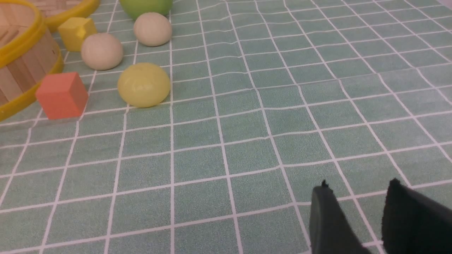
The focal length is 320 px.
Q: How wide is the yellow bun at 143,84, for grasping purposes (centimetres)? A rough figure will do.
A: 6 centimetres
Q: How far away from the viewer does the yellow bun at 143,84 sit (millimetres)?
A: 334 millimetres
